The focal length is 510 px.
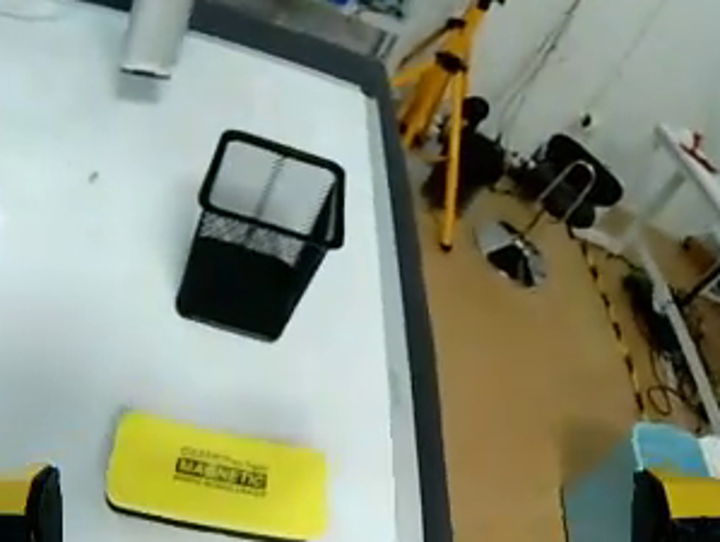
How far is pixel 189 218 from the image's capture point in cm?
36.6

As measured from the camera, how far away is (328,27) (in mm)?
2103

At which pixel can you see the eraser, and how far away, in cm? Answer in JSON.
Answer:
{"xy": [213, 475], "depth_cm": 22.5}

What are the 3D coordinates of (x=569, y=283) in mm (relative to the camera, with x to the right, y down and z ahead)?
(942, 58, 2150)

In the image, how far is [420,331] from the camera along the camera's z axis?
15.55 inches

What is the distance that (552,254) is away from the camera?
2.249 metres

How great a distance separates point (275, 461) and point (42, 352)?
0.147m

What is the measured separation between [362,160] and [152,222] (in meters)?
0.248

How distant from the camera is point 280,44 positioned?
2.100ft

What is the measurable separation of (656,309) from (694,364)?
427 mm

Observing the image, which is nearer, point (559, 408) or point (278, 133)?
point (278, 133)

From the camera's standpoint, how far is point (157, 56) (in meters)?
0.367

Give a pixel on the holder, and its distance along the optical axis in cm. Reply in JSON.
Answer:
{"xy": [266, 230], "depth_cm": 25.3}

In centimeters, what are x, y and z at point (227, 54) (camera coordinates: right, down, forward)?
(-16.2, -26.6, 56.9)

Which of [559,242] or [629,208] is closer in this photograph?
[559,242]

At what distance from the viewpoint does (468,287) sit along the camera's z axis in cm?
181.0

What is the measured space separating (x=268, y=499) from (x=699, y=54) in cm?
319.2

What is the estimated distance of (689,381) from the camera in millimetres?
2078

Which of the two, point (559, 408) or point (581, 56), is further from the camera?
point (581, 56)
